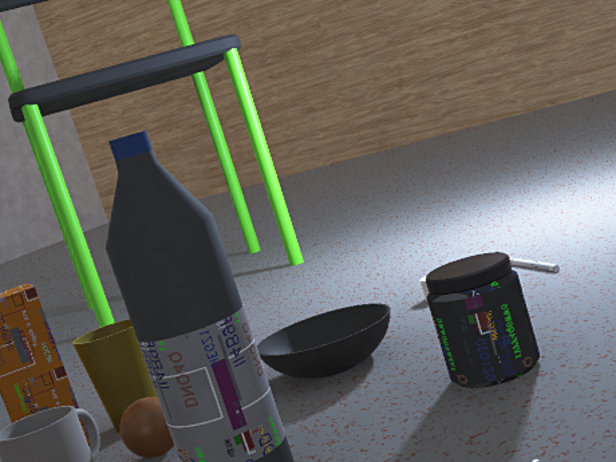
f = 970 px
Q1. Is it the case that pixel column 74, row 454 is closer to the camera than pixel column 71, row 301? (yes/no)
A1. Yes.

Q2. What's the distance from my viewpoint to the box at column 22, row 352?
A2. 1.079 m.

Q3. Which lies at the greater depth: the bottle at column 196, row 339 or pixel column 4, row 44?
A3. Pixel column 4, row 44.

